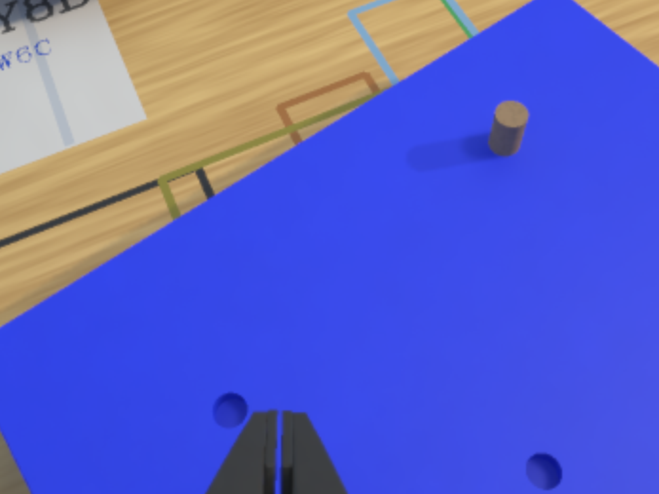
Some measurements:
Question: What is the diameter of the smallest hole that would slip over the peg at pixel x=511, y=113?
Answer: 8 mm.

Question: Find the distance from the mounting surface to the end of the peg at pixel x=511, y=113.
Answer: 13 mm.

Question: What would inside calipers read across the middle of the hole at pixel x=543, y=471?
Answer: 7 mm.

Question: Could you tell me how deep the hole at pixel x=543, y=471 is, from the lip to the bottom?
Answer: 5 mm.

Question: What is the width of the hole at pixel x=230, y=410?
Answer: 8 mm.

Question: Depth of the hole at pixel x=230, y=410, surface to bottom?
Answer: 5 mm.

